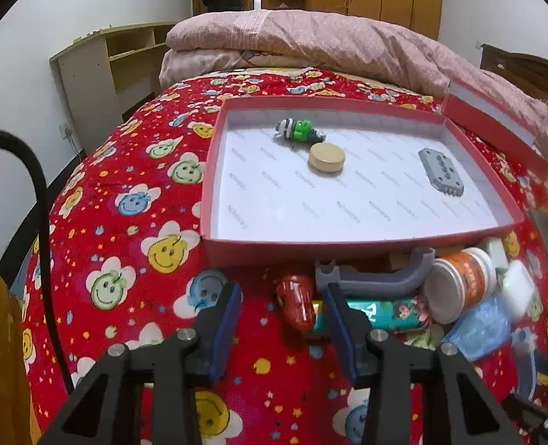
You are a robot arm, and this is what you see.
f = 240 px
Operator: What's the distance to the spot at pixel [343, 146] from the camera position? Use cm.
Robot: 22.4 cm
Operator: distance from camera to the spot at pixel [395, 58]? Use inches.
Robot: 21.7 in
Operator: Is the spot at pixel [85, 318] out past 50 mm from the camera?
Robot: yes
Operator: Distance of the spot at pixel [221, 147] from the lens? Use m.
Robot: 0.200 m
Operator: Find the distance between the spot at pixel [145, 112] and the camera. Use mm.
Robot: 335 mm
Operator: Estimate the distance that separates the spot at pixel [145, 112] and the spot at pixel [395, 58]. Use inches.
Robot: 27.8 in
